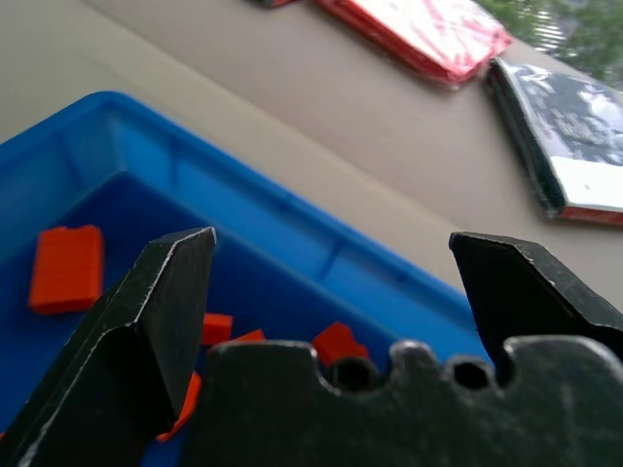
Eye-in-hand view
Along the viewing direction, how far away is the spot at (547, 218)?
29.8 centimeters

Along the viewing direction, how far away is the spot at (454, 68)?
36.8 centimeters

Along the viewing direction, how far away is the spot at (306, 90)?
32.0 centimeters

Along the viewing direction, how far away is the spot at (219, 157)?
19.8 centimeters

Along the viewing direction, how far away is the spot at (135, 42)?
30.2 centimeters

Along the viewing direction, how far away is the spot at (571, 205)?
28.1 centimeters

